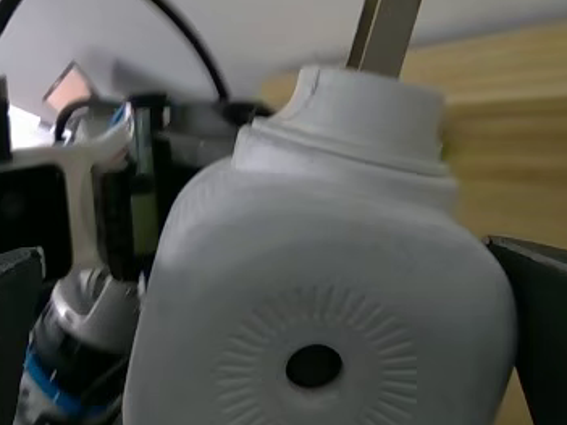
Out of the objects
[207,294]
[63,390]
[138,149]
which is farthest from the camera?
[63,390]

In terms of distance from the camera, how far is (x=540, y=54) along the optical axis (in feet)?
1.39

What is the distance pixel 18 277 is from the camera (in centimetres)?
9.0

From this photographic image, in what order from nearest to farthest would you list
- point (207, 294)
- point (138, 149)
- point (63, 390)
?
point (207, 294) < point (138, 149) < point (63, 390)

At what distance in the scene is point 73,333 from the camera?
0.33 m

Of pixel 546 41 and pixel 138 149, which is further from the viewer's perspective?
pixel 546 41

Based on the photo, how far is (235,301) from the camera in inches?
3.55

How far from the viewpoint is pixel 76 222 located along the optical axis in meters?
0.20

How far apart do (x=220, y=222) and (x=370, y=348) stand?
29mm

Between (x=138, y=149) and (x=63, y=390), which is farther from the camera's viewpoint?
(x=63, y=390)

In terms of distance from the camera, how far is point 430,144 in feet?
0.34

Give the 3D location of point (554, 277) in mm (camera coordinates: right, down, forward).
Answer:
(36, 9, 90)

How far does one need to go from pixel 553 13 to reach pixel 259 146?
41.2 centimetres

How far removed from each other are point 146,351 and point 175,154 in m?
0.12

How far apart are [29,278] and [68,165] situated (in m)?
0.11

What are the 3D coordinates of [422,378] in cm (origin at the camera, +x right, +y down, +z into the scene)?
(2.0, 2.4, 9.6)

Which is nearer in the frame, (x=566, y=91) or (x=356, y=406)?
(x=356, y=406)

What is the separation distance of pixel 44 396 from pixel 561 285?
0.33m

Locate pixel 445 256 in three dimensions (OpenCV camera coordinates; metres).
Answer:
(0.022, 0.006, 0.091)

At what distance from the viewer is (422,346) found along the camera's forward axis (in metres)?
0.09

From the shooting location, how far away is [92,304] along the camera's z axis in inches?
12.71

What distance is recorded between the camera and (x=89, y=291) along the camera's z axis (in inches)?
12.57

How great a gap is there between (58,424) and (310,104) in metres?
0.32
